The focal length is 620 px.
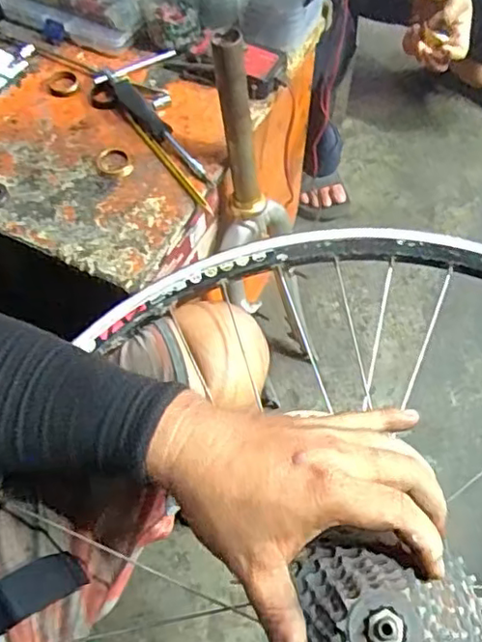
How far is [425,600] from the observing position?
0.334 meters

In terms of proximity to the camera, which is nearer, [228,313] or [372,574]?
[372,574]

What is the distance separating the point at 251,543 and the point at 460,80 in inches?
49.76

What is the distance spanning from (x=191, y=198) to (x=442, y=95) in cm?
94.9

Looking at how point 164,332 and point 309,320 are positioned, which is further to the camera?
point 309,320

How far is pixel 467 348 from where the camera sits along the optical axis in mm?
1064

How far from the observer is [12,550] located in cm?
45.9

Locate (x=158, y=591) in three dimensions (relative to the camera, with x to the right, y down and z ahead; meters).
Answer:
(-0.118, 0.392, 0.914)

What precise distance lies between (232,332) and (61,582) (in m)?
0.220

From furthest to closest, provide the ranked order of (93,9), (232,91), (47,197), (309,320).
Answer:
(309,320), (93,9), (47,197), (232,91)

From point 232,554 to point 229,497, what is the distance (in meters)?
0.032

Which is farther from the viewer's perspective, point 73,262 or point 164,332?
point 73,262

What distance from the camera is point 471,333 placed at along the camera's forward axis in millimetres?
1075

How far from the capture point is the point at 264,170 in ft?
2.624

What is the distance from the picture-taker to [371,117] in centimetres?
134.5

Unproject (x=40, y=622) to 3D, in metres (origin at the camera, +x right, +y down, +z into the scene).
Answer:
(-0.148, 0.222, 0.470)

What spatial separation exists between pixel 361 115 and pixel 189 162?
2.672 ft

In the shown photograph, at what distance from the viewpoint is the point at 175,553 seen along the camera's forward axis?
3.042 feet

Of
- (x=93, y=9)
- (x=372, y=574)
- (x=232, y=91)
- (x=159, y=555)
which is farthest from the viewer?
(x=159, y=555)

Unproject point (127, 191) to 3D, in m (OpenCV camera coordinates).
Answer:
(-0.116, -0.135, 0.648)

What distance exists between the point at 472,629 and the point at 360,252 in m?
0.273

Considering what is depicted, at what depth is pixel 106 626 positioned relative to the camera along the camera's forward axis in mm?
885

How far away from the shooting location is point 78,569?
46.3cm
